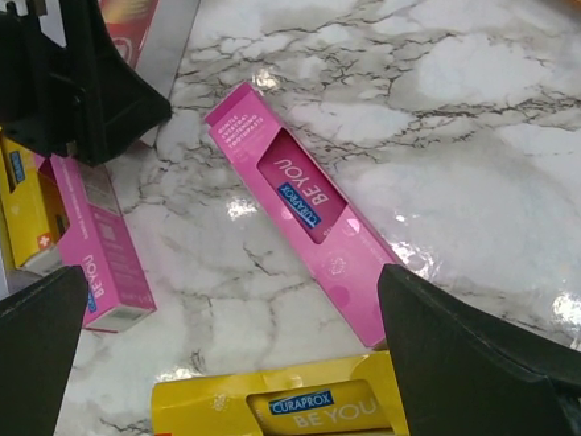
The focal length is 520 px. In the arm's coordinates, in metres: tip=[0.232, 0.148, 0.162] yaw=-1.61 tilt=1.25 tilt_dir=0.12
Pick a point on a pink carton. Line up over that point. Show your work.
Pink carton: at (342, 249)
Going straight down, the gripper lands at: (344, 322)
Offset right in the image: about 0.003 m
Offset up in the image: about 0.036 m
Image right, in the arm's axes = (cos(yaw), sin(yaw)) = (cos(-1.61), sin(-1.61)) = (-0.039, -0.999)
Image up, in the arm's axes = (-sin(yaw), cos(yaw)) = (0.999, -0.039)
Move = offset right * image right + offset up * image up = 0.003 * (-0.039, -0.999) + 0.036 * (0.999, -0.039) = (0.036, -0.004) m
Target = tip + move = (0.232, 0.148) + (0.036, -0.004) = (0.268, 0.144) m
Distance to move = sqrt(0.036^2 + (-0.004)^2) = 0.036 m
Lined up already (within 0.02 m)? 0.036 >= 0.02, so no
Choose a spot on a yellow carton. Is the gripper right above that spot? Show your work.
Yellow carton: at (345, 397)
Going straight down, the gripper lands at: (344, 322)
Offset right in the image: about -0.003 m
Offset up in the image: about -0.033 m
Image right, in the arm's axes = (cos(yaw), sin(yaw)) = (cos(-1.61), sin(-1.61)) = (-0.039, -0.999)
Image up, in the arm's axes = (-sin(yaw), cos(yaw)) = (0.999, -0.039)
Move = offset right * image right + offset up * image up = -0.003 * (-0.039, -0.999) + (-0.033) * (0.999, -0.039) = (-0.033, 0.004) m
Target = tip + move = (0.232, 0.148) + (-0.033, 0.004) = (0.199, 0.152) m
Distance to move = sqrt((-0.033)^2 + 0.004^2) = 0.033 m
Lined up (within 0.02 m)? 0.033 >= 0.02, so no
